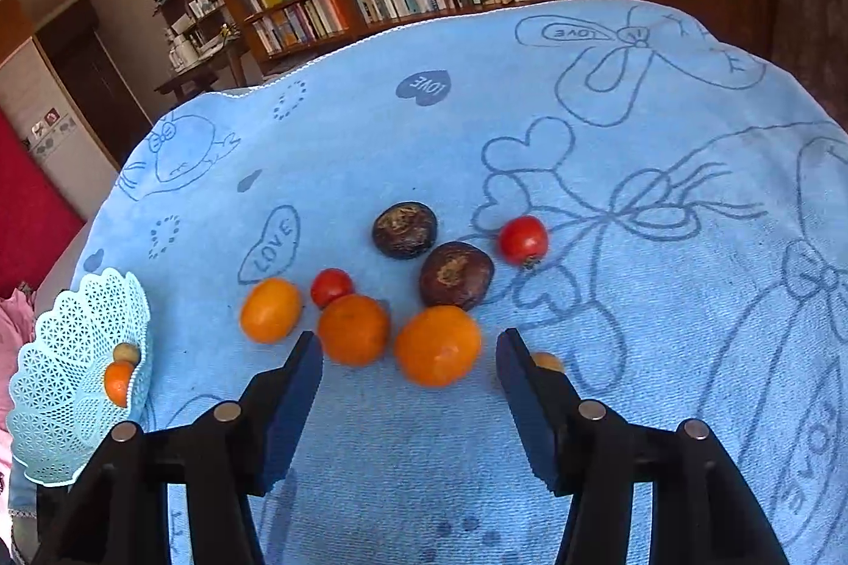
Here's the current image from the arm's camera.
<question>would the orange at column 438, row 345 be more than 0.69 inches across
Yes or no?</question>
<answer>yes</answer>
<question>How far away from the viewer does the orange at column 438, row 345 sit, in inches?</question>
<answer>around 6.4 inches</answer>
